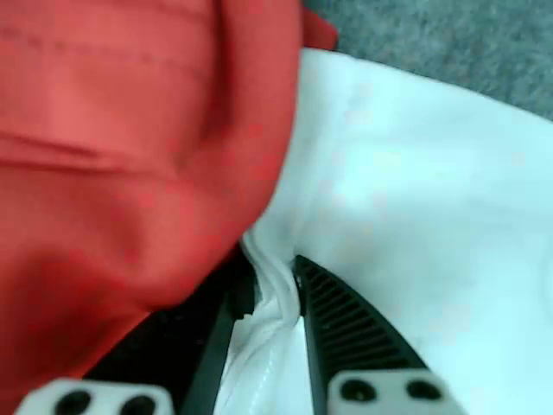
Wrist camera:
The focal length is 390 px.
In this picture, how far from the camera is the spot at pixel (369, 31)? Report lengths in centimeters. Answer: Around 10.3 centimeters.
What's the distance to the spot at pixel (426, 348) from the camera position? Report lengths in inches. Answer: Around 5.0 inches.
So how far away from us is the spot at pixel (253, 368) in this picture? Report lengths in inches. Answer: Around 5.1 inches.
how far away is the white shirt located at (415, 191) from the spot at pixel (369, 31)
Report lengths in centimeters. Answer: Around 4.7 centimeters.
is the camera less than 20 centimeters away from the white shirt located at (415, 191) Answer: Yes.
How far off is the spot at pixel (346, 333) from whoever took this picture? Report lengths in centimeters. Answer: Around 9.2 centimeters.
